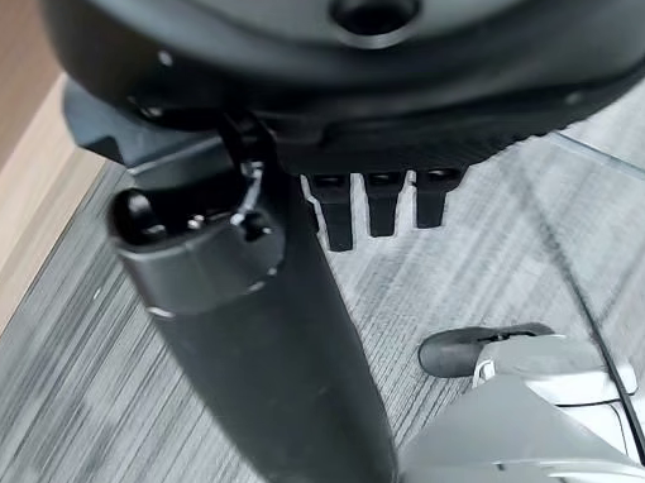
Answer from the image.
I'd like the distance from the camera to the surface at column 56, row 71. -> It's roughly 63.1 centimetres from the lens.
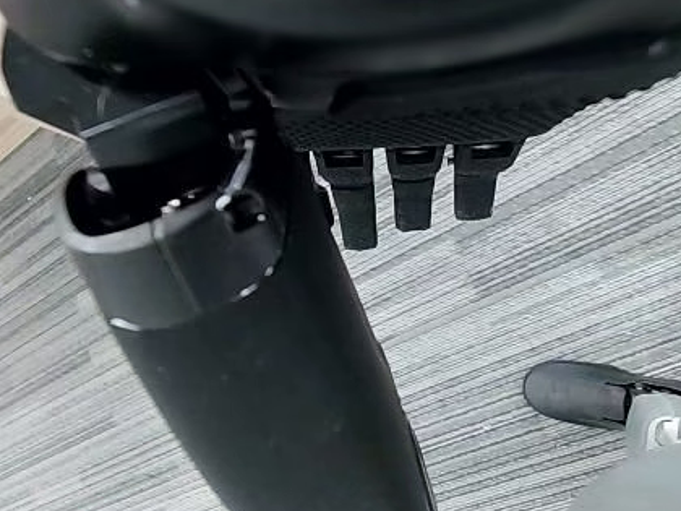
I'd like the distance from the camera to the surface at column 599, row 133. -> It's roughly 54.5 centimetres from the lens.
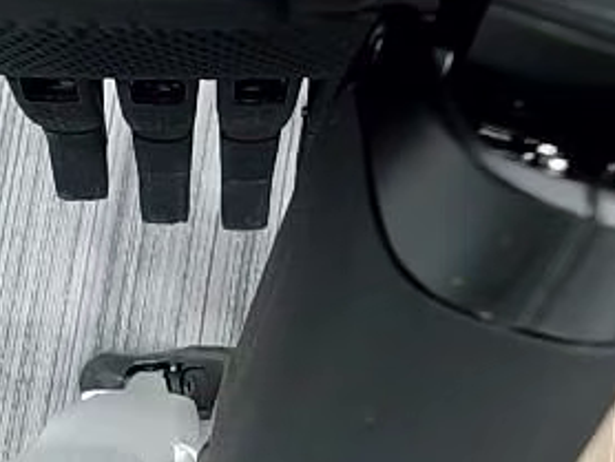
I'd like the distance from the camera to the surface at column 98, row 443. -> It's roughly 36.1 centimetres from the lens.
